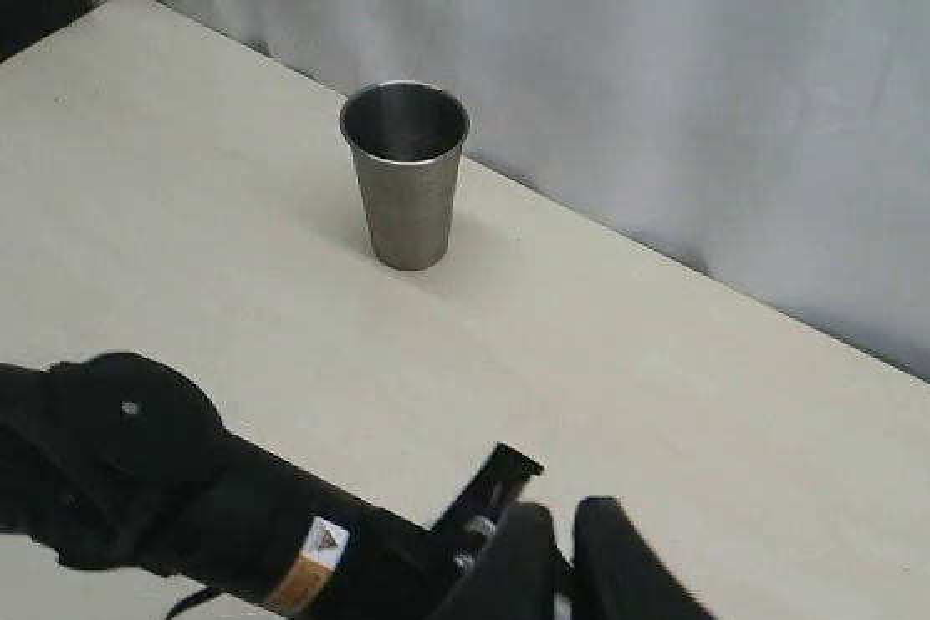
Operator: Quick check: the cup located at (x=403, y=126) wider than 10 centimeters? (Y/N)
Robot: N
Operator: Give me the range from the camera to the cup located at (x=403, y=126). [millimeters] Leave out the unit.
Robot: 648
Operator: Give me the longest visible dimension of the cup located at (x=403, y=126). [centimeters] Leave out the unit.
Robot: 14.1
